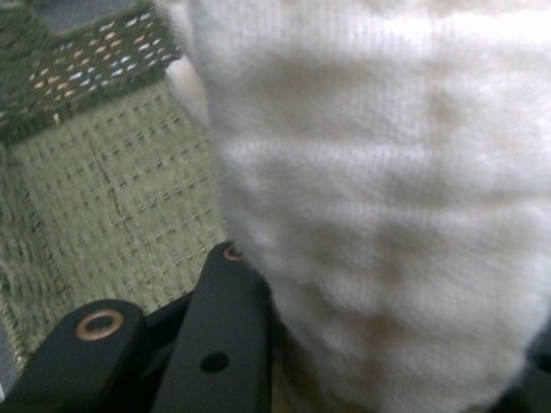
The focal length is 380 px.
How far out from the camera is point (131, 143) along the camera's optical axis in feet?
1.029

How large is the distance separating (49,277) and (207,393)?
0.882 ft

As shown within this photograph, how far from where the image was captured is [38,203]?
306 millimetres

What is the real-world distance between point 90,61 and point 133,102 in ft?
0.138

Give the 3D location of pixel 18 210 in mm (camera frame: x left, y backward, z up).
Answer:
(183, -282, -3)

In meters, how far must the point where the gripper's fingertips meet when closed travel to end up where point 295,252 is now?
0.054

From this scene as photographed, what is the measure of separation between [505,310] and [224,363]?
4.4 cm

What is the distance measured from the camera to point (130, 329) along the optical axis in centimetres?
6.9

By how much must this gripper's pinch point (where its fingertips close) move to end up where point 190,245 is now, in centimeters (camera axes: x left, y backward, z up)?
(8.3, -17.9, -2.7)

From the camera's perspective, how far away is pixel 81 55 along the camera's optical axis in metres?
0.289

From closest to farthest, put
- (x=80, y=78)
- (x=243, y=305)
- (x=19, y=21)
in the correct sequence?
(x=243, y=305), (x=19, y=21), (x=80, y=78)

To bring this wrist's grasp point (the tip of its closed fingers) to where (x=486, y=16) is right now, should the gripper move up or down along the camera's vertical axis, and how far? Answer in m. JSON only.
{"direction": "up", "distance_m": 0.027}

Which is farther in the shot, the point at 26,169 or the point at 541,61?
the point at 26,169

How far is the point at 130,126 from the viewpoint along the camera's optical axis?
0.317 m

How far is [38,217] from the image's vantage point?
30.2 cm

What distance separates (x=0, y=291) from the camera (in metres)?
0.223

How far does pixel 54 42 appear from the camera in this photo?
0.270 meters

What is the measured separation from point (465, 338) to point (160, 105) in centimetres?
31.3

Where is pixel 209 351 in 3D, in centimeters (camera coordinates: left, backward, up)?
(1.1, -6.3, -2.4)

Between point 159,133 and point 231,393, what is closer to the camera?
point 231,393

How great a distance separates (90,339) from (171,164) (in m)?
0.252

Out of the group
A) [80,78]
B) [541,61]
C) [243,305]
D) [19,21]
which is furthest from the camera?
[80,78]

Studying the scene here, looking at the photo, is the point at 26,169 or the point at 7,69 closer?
the point at 7,69

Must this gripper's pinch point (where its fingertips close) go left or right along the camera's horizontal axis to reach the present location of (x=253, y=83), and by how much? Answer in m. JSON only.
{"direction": "left", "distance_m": 0.022}

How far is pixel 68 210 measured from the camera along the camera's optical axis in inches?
11.92

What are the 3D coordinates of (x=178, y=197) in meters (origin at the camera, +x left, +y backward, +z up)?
(0.075, -0.300, 0.007)

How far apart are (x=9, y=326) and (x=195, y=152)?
6.48 inches
